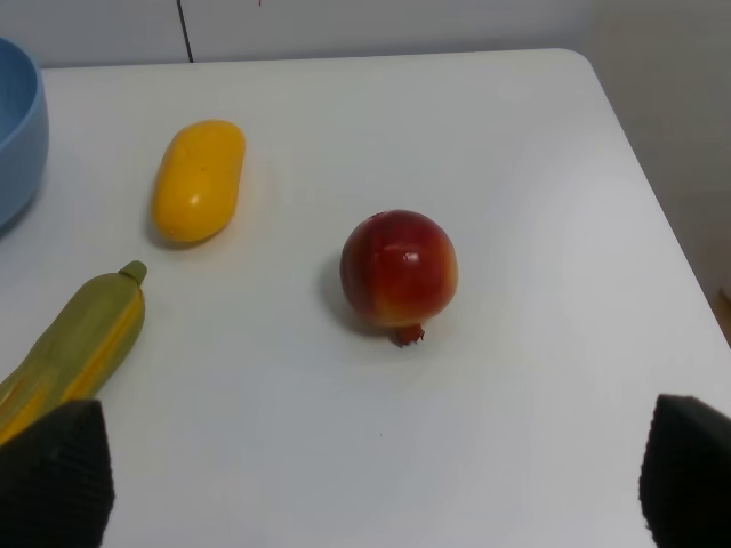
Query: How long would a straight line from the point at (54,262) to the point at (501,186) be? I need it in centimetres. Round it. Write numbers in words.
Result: thirty-six centimetres
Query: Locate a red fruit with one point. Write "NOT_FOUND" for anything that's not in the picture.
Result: (400,271)
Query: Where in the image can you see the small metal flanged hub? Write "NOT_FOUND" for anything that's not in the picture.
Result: NOT_FOUND
